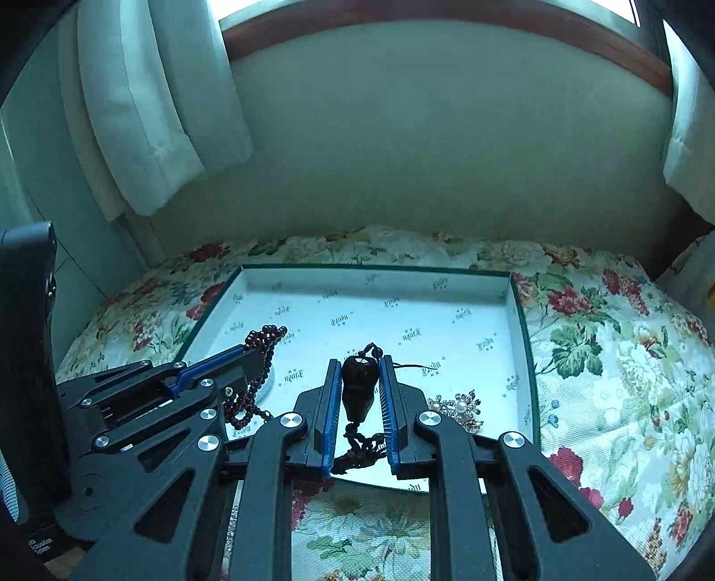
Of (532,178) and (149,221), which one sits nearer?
(532,178)

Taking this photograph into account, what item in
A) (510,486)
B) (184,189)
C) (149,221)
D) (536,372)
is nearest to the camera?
(510,486)

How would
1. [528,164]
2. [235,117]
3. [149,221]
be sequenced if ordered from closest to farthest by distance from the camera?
[235,117], [528,164], [149,221]

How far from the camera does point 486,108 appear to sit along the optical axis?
0.310 m

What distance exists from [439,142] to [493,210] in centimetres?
15.3

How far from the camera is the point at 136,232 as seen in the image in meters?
0.584

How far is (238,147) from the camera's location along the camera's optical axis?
35.2 centimetres

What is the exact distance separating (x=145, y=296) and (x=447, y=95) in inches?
25.03

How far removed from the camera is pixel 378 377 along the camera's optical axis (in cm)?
11.8

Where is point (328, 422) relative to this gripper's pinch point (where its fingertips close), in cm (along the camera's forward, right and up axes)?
(-4.8, -1.2, -0.3)

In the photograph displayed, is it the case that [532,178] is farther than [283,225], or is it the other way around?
[283,225]

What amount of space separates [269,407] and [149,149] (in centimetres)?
36.6

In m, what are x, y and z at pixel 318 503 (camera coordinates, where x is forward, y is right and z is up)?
(0.162, -0.031, -0.153)

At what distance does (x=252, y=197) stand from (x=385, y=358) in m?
0.494

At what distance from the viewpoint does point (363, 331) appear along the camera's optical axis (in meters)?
0.275

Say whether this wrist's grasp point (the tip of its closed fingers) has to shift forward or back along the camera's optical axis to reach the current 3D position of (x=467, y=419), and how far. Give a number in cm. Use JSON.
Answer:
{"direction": "forward", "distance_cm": 5.4}

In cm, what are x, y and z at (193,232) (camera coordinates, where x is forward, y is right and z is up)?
(57.4, -41.5, 16.6)

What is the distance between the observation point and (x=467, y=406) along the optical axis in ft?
0.605

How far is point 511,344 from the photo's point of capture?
23.3 cm

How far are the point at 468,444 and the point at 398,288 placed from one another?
24.3 cm

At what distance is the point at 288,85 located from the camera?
0.333 metres

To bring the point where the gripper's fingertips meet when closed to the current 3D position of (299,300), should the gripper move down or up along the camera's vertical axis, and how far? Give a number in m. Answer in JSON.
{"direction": "up", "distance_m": 0.035}

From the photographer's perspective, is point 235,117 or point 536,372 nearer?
point 536,372

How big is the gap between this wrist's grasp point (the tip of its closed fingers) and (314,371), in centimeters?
13.1

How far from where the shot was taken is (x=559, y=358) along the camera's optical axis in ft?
0.698

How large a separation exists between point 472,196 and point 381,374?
0.417m

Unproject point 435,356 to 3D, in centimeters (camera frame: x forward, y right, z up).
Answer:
(24.1, 6.8, -5.3)
